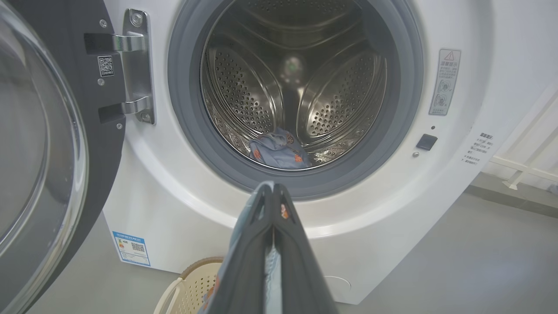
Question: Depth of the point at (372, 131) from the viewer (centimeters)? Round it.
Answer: 32

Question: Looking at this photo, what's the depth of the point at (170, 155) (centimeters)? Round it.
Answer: 33

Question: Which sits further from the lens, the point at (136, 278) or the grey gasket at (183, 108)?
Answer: point at (136, 278)

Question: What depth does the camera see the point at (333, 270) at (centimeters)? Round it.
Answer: 44

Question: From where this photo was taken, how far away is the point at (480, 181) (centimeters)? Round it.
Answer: 120

